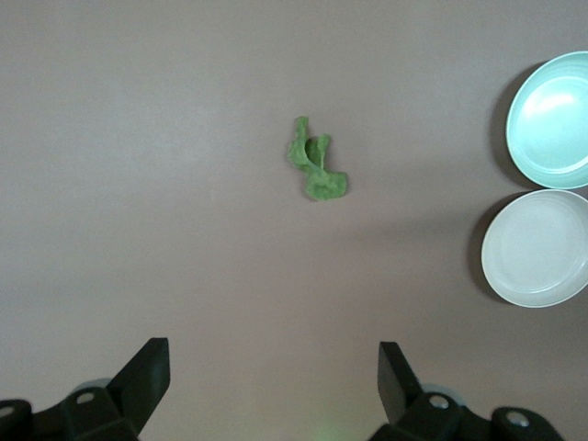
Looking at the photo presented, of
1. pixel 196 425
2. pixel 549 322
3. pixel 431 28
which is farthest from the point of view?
pixel 196 425

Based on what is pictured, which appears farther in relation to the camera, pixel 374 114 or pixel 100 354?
pixel 100 354

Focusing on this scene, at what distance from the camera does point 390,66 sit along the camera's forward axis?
1.749ft

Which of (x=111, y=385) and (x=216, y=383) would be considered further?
(x=216, y=383)

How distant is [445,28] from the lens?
52.2cm

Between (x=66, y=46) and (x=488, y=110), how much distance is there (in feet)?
2.117

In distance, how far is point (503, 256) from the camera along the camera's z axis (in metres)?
0.584

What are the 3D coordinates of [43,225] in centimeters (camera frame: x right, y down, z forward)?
(-41.7, 0.2, 58.1)

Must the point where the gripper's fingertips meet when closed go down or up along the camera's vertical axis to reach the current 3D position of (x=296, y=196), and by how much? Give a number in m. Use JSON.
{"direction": "up", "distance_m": 0.108}

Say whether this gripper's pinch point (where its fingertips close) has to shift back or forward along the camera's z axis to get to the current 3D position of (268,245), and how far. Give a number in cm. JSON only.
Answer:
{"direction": "forward", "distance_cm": 42.6}

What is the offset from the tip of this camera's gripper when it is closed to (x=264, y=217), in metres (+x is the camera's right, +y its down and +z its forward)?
(-0.043, -0.074, 0.416)

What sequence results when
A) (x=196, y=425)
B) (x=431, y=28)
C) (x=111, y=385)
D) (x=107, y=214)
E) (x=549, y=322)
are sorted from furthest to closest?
1. (x=196, y=425)
2. (x=549, y=322)
3. (x=107, y=214)
4. (x=431, y=28)
5. (x=111, y=385)

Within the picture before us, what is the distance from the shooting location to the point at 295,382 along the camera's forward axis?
25.26 inches

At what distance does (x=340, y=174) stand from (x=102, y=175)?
0.378 metres

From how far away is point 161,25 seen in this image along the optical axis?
520 mm

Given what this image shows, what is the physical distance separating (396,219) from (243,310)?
302 mm

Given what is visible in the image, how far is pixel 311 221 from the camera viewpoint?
22.92 inches

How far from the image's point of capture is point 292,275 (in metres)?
0.600

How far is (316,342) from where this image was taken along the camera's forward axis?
626 mm

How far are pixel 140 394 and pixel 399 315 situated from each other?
0.552 meters

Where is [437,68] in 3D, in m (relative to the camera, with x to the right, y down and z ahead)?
(0.213, -0.235, 0.533)

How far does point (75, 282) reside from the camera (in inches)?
23.69

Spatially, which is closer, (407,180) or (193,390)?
(407,180)

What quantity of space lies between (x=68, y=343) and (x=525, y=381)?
0.825 meters

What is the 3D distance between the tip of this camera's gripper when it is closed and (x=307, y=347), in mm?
490

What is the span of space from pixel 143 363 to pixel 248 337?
51.7 cm

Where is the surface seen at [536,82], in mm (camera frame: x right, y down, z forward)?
(356, -212, 525)
